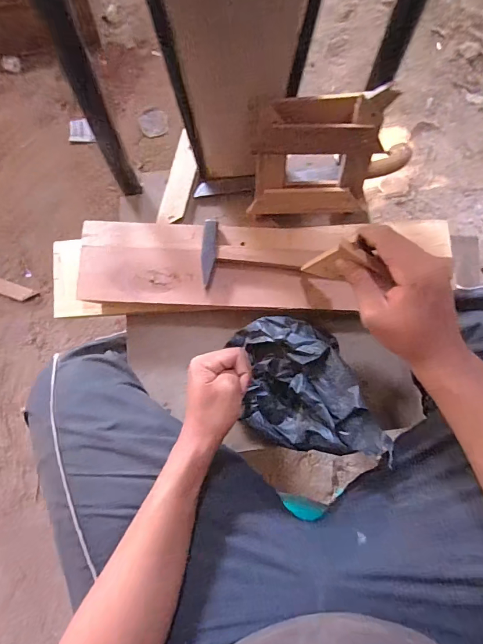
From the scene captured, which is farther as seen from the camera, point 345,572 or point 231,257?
point 231,257

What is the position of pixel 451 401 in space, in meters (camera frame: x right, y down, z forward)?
(0.183, 0.069, 0.341)

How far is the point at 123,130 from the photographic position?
40.28 inches

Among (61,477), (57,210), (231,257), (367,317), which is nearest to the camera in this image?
(367,317)

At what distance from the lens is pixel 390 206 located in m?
1.062

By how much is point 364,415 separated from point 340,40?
1179mm

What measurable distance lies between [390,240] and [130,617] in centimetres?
39.2

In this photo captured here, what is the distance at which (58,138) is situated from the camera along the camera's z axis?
103.2 centimetres

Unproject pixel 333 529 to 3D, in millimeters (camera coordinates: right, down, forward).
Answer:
(96, 217, 409)

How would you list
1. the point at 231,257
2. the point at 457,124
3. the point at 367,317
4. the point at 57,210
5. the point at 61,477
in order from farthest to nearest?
the point at 457,124 → the point at 57,210 → the point at 231,257 → the point at 61,477 → the point at 367,317

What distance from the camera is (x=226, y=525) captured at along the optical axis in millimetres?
418

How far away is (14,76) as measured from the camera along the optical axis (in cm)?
103.0

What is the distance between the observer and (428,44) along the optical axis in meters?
1.203

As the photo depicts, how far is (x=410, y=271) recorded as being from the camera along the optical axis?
32.2 centimetres

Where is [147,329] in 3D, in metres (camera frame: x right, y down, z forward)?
(-0.133, 0.011, 0.555)

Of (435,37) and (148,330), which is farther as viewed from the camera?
(435,37)

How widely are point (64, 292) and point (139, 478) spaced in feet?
0.901

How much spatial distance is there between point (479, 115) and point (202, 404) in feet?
4.129

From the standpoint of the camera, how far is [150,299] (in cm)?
51.9

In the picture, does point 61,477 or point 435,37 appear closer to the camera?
point 61,477

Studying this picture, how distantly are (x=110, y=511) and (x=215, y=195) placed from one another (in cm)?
44.6

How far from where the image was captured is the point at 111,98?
1.064 m

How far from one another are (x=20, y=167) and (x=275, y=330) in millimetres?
903
